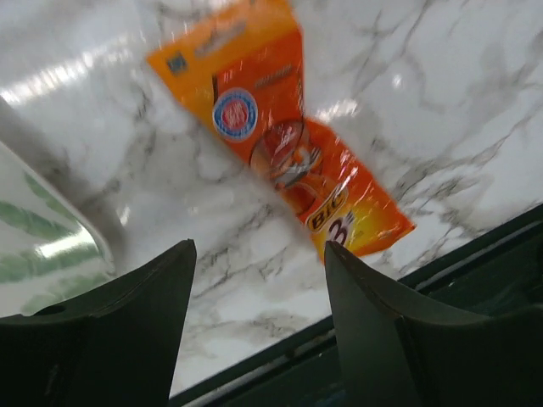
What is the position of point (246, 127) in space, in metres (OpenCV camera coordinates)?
(-0.014, -0.041, 0.170)

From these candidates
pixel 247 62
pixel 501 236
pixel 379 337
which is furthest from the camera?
pixel 501 236

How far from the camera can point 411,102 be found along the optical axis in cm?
22.4

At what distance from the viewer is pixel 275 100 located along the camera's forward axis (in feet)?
0.544

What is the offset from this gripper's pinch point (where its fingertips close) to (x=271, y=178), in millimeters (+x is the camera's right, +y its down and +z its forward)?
(5, -34, 28)

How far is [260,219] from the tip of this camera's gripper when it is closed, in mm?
78

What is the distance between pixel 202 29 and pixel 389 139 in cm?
14.1

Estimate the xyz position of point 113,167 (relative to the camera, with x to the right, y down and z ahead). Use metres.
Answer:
(-0.092, -0.023, 0.189)

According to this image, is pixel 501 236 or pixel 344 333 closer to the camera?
pixel 344 333

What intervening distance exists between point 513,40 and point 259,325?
0.276 meters

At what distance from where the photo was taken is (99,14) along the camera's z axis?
161 millimetres

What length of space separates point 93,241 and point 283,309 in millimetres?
145

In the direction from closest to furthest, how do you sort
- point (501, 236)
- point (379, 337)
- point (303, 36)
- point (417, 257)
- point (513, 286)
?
point (379, 337), point (303, 36), point (417, 257), point (501, 236), point (513, 286)

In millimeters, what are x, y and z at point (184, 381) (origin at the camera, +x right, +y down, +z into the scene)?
(-71, 138, 263)

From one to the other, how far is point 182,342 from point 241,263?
78 millimetres

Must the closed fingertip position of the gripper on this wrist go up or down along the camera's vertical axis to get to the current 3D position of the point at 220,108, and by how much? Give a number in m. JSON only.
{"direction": "up", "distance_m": 0.070}

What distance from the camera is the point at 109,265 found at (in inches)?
8.03

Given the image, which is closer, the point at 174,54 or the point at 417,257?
the point at 174,54

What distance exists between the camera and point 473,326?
0.137 ft

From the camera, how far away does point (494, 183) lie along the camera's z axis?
273 mm

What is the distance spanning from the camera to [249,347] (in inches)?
10.53

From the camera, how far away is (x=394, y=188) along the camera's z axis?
0.247 metres

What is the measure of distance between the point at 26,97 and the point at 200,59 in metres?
0.090

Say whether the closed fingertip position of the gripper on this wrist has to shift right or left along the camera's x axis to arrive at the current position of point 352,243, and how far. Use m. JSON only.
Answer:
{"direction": "right", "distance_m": 0.058}

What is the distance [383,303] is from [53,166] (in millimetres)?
184

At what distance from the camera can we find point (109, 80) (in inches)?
6.78

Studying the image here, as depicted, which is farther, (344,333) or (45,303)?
(45,303)
